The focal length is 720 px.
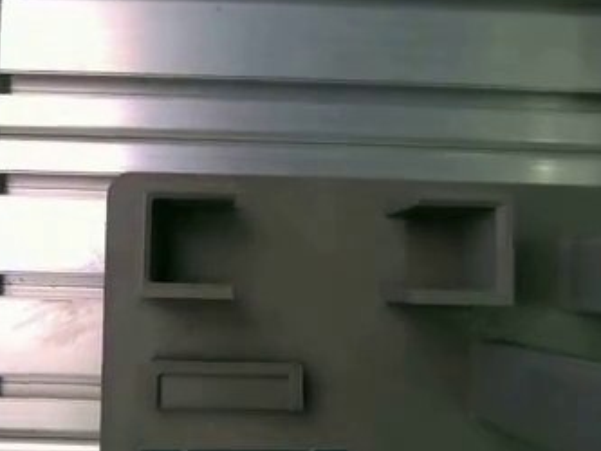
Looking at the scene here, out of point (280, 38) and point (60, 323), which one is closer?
point (60, 323)

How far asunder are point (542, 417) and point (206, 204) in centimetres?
13.0

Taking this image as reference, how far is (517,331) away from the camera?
29.0 cm

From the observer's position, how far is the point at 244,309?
0.275 meters

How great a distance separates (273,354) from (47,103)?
0.133 m

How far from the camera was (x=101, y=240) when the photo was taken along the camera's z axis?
274mm

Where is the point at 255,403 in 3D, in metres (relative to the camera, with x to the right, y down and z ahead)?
(-0.017, 0.065, 0.260)

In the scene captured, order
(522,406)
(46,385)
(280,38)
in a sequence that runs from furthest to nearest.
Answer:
(280,38), (46,385), (522,406)

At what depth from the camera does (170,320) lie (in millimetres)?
270

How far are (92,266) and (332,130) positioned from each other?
10.9 cm

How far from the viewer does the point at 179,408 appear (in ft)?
0.845

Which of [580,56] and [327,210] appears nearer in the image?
[327,210]

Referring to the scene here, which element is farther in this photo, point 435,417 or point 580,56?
point 580,56

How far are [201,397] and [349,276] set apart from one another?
0.073 meters

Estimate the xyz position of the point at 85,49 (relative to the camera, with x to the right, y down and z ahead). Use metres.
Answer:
(-0.085, -0.070, 0.278)

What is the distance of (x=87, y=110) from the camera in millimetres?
278

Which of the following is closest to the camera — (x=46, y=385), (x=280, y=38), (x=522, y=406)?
(x=522, y=406)

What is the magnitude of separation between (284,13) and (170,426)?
0.169 metres

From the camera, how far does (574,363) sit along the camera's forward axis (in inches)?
8.50

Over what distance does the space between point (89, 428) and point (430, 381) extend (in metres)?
0.134

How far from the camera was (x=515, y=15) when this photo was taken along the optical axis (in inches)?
12.04

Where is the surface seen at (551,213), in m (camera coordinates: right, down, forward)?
(0.097, -0.004, 0.296)

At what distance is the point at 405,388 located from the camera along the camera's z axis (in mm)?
281
